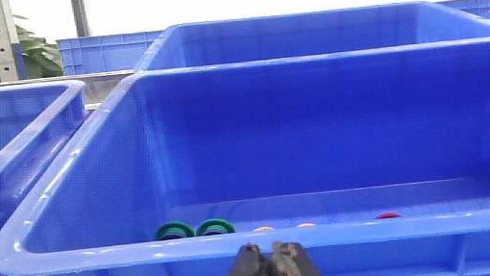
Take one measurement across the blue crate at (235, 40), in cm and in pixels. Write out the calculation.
True size ≈ 43.1 cm
Edges: (149, 49), (479, 17)
Size in pixels = √((479 - 149)² + (49 - 17)²) = 332 px
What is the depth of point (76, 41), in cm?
144.4
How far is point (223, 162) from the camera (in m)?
0.525
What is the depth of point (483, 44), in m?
0.483
